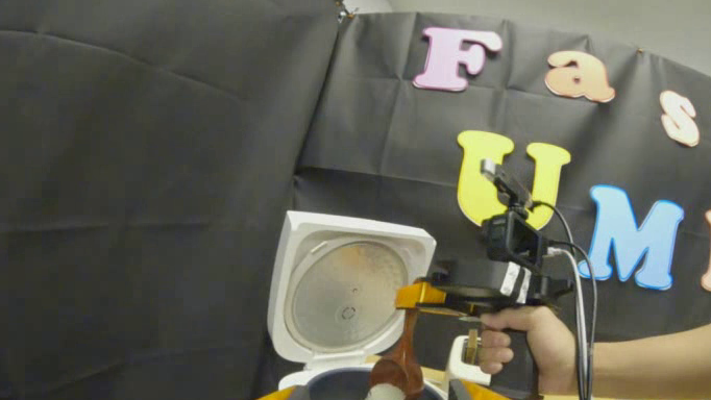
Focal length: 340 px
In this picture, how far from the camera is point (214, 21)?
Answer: It's 72.7 centimetres away.
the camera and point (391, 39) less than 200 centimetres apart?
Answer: Yes
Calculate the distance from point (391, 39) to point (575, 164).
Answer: 83.9 centimetres or so.
